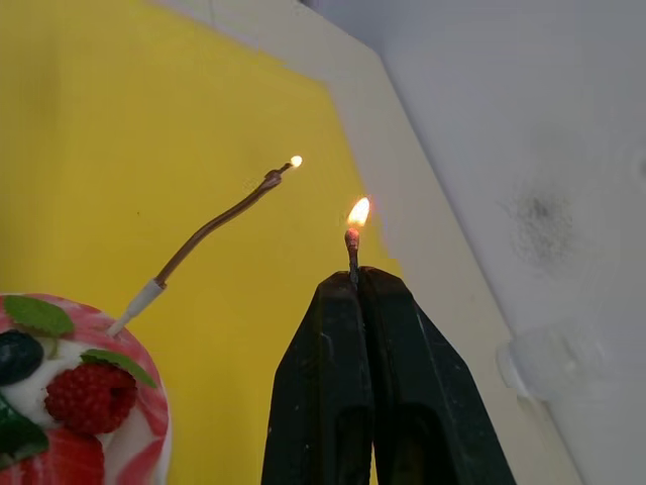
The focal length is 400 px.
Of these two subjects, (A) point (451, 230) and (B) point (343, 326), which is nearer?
(B) point (343, 326)

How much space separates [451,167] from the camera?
2.141 feet

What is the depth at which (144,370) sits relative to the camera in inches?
5.15

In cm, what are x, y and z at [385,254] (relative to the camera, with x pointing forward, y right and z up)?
(40.9, 6.6, -1.4)

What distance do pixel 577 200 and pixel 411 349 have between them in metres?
0.54

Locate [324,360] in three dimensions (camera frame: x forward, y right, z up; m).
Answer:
(0.064, 0.001, -0.019)

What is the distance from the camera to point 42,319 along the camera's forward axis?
0.372ft

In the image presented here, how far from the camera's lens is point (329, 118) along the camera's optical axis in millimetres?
479

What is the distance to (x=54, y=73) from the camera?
10.06 inches

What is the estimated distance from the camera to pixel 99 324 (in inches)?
5.17

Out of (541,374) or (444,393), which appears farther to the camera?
(541,374)

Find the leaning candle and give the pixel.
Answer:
(217, 225)

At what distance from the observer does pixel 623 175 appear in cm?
47.0

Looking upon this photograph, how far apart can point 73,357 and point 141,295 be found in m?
0.03

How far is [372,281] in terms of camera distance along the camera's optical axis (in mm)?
85

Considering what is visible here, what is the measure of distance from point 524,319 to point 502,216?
0.487 ft

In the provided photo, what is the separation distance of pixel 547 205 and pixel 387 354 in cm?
55.3

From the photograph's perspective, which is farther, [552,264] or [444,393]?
[552,264]
